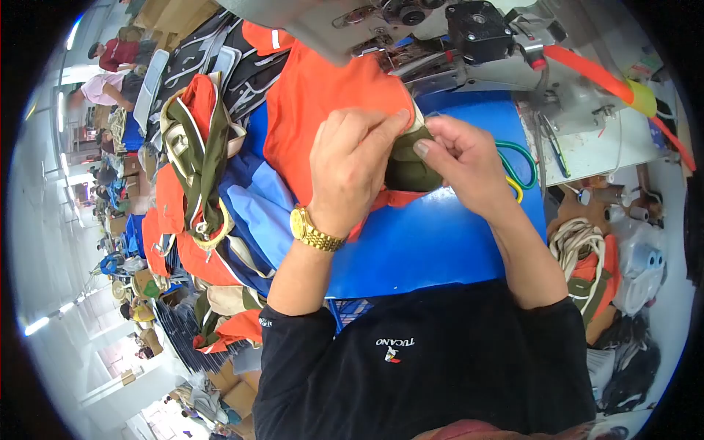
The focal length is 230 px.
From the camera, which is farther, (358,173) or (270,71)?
(270,71)

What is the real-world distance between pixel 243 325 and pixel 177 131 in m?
0.732

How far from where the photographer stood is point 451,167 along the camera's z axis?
20.5cm

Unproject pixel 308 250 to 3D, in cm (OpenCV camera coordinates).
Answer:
(-5.9, 2.6, 26.7)

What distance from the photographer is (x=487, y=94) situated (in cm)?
27.5

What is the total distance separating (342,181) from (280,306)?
0.745ft

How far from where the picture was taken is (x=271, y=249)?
43.9 centimetres

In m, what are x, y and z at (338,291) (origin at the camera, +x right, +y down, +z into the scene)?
(-0.047, 0.151, 0.526)

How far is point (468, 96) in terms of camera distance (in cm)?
28.6

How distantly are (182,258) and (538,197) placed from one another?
1.138 meters

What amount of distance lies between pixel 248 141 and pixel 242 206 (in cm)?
22.3

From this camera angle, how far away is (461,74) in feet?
0.617

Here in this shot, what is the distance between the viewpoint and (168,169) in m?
0.721

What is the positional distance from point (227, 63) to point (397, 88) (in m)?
0.524

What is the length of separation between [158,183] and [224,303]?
0.703 m

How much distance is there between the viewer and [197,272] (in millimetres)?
706

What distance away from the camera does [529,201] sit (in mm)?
295

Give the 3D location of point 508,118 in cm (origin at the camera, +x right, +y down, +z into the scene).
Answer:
(25.1, -18.3, 27.9)

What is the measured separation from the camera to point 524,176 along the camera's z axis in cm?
29.2
